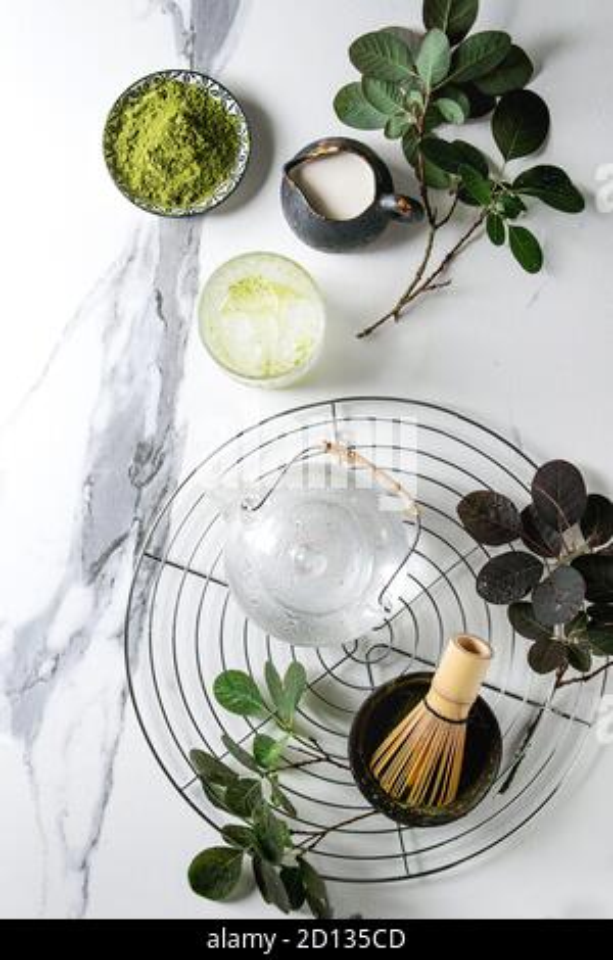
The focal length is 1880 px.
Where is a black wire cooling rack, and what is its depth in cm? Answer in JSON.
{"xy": [344, 677], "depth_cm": 128.9}
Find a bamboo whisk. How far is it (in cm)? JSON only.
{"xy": [434, 732], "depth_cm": 117.7}
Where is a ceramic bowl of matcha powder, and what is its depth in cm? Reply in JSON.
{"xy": [176, 144], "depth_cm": 126.6}
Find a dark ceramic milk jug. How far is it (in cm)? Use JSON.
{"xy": [354, 225], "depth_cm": 124.7}
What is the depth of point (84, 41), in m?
1.314
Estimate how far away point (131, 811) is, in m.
1.290
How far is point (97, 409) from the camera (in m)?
1.303
